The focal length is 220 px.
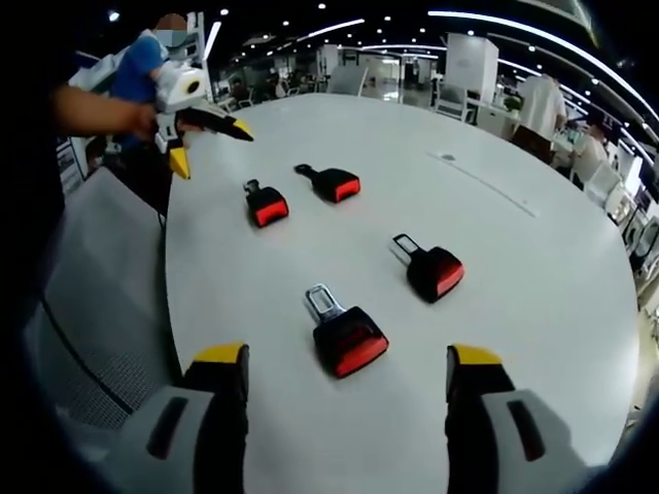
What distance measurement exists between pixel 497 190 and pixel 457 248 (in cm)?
24.0

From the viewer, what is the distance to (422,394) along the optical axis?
0.462 feet

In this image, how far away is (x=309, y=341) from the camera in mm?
180

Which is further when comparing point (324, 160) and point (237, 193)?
point (324, 160)

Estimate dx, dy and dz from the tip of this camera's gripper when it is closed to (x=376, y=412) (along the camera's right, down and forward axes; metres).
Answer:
(0.026, 0.064, 0.009)

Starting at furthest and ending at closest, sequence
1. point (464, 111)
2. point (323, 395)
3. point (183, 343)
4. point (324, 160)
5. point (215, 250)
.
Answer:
point (464, 111)
point (324, 160)
point (215, 250)
point (183, 343)
point (323, 395)

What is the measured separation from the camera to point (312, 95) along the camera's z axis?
1.380 metres

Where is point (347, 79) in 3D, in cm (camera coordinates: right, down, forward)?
(7.2, -130.9, 126.9)

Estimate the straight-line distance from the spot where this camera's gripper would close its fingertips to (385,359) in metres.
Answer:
0.062

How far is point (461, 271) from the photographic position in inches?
7.63

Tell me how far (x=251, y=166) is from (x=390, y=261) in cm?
38.2

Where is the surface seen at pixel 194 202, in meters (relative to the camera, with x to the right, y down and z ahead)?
(-0.286, -0.099, 0.356)

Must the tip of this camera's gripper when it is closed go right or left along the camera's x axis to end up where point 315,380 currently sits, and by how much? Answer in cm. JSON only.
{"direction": "left", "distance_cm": 2.2}

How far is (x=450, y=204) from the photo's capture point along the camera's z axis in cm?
31.1

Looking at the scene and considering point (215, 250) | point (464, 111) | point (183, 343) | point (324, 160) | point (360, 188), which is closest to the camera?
point (183, 343)

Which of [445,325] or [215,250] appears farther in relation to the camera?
[215,250]

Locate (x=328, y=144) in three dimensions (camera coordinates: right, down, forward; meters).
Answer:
(-0.022, -0.268, 0.495)

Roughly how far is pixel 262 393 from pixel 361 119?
81.5 cm

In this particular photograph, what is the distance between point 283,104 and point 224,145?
76.7 centimetres

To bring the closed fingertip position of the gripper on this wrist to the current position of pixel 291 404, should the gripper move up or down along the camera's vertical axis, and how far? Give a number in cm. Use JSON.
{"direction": "down", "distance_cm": 6.2}

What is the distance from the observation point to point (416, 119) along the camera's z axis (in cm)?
71.3

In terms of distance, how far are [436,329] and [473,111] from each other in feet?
10.942

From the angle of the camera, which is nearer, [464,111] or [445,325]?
[445,325]

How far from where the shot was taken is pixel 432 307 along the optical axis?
7.72 inches

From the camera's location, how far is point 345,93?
1.298 m

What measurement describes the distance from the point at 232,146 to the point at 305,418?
70.9 cm

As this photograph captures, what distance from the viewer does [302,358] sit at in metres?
0.169
